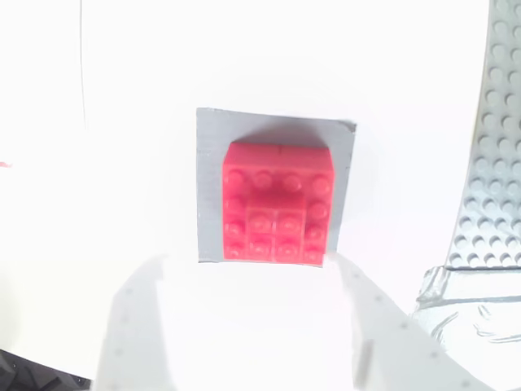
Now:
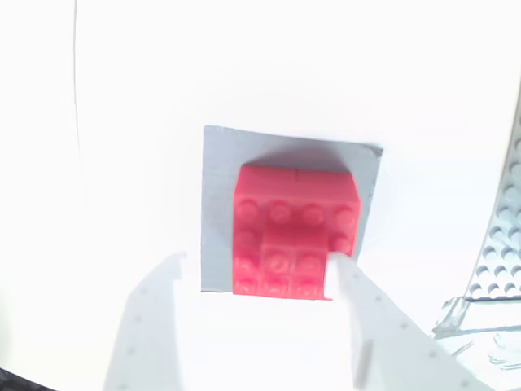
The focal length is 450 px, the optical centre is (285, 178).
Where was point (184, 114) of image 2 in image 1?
[179, 99]
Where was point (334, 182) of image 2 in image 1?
[313, 155]
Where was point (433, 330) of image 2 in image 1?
[417, 299]
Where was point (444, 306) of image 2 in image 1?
[425, 275]
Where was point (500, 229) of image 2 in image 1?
[473, 199]
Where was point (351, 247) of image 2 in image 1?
[327, 211]
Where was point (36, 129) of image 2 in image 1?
[46, 118]
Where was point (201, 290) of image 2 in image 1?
[198, 260]
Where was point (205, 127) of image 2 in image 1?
[197, 109]
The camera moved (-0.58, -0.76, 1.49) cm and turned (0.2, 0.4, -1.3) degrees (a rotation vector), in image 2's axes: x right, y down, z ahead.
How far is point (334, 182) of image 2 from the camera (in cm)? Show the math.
In image 1: (313, 155)
Lens distortion: small
With the camera's turn undone = (313, 155) rotated by (-0.2, -0.4, 1.3) degrees = (310, 157)
Shift in y = 157 - 182 = -25 px
Pixels from centre = 157 - 178 = -21 px
Depth = (focal length * move down - pixels from centre * move ahead) / shift = (450 * (-0.76) - (-21) * 1.49) / (-25) = (-342 - (-31.29)) / (-25) = -310.71 / (-25) = 12.4 cm
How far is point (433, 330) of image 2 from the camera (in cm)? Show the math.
In image 1: (417, 299)
Lens distortion: too large to triangulate
Estimated depth: about 15.4 cm
